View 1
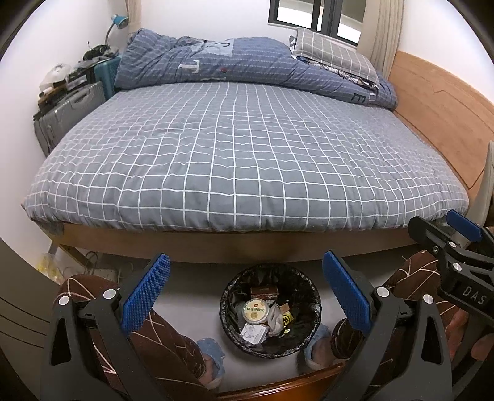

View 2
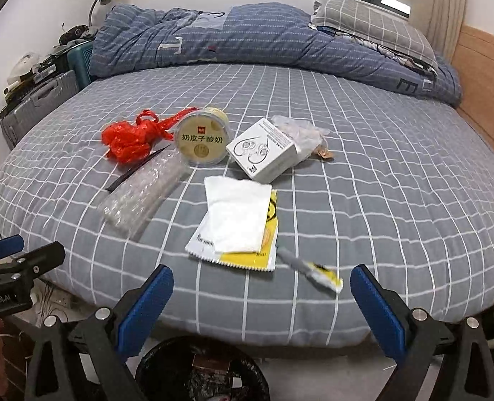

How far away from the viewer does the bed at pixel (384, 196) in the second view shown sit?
29 centimeters
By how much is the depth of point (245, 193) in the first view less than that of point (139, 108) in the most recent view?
15 centimeters
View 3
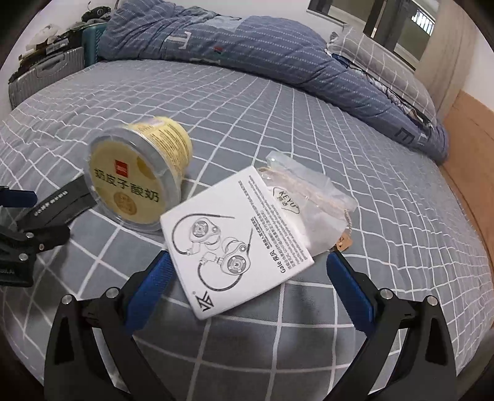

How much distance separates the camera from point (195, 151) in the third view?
22 centimeters
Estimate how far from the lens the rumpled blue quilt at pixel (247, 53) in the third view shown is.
56 centimeters
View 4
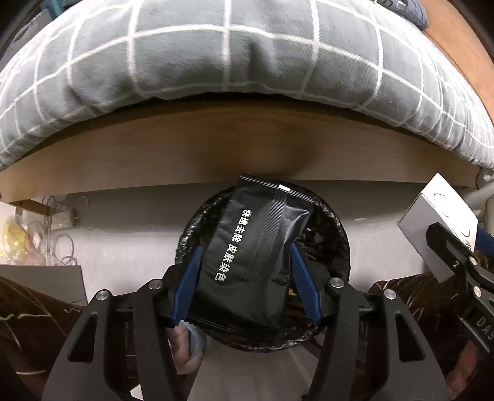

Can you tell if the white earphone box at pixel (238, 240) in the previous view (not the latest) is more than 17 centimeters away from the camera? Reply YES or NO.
NO
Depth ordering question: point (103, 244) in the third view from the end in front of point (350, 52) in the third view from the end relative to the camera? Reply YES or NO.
YES
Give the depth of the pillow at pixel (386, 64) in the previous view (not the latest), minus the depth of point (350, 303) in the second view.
34 centimeters
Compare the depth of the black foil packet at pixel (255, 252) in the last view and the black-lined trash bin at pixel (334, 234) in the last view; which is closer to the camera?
the black foil packet
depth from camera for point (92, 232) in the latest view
48 centimeters
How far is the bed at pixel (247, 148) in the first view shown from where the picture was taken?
46 centimeters
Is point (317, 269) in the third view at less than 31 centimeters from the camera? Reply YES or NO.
YES
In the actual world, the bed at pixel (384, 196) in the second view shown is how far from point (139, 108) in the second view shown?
60 centimeters
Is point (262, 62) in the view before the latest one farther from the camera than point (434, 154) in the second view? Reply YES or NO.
YES
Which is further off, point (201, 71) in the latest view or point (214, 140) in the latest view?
point (214, 140) in the latest view
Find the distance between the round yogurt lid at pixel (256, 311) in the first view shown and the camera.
53 centimeters
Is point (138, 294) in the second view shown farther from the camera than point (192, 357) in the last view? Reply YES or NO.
NO
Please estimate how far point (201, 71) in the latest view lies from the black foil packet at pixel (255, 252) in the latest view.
11 centimeters
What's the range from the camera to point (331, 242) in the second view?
23 centimeters
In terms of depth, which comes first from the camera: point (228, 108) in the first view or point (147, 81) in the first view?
point (228, 108) in the first view
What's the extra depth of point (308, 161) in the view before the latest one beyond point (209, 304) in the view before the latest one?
18 centimeters
